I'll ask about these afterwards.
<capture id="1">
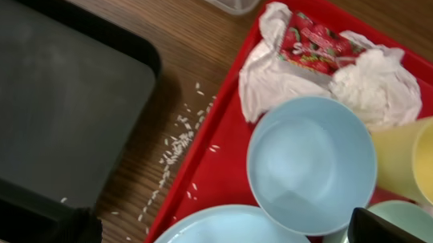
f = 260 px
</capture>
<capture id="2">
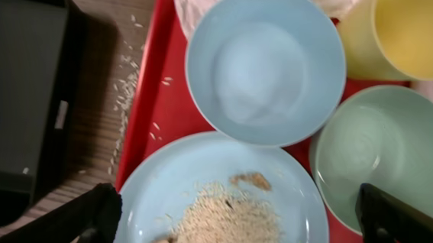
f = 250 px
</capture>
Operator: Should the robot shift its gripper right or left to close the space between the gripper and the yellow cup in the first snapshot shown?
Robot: Right.
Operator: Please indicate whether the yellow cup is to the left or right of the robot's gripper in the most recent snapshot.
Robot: Right.
